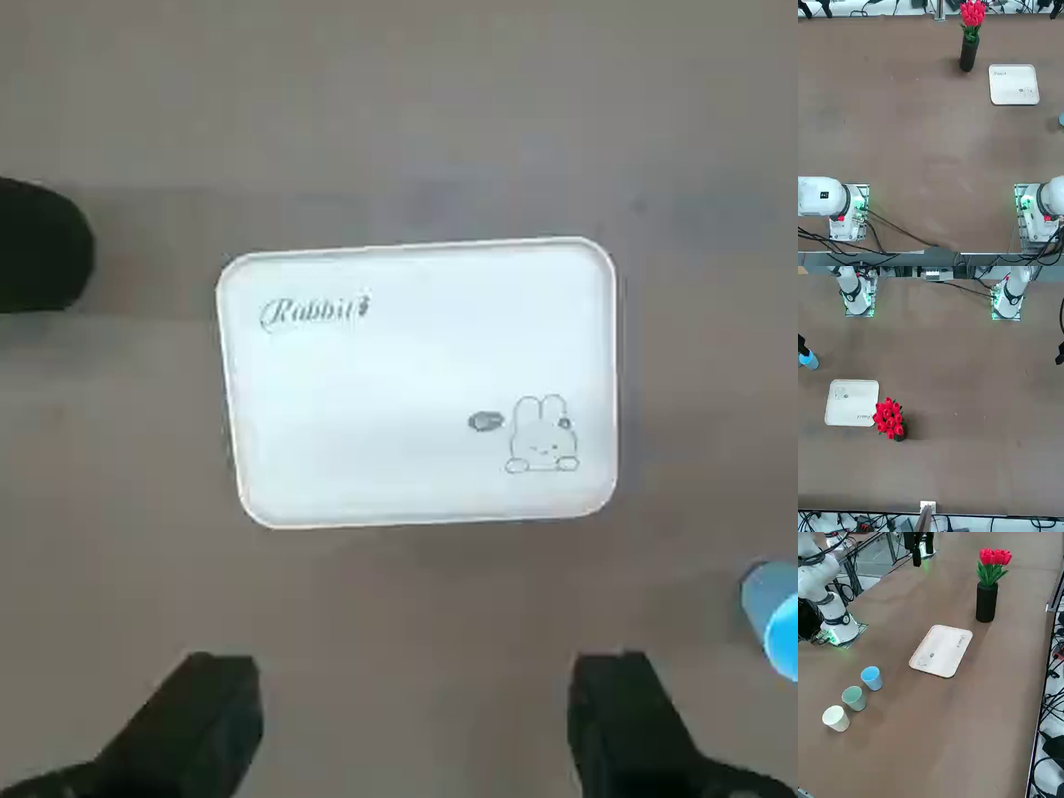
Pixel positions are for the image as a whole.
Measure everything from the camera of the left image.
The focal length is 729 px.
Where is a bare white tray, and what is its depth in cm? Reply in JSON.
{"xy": [415, 382], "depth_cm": 58.0}
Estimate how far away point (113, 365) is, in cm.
58.1
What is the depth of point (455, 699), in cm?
63.8
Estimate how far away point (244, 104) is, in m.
0.541
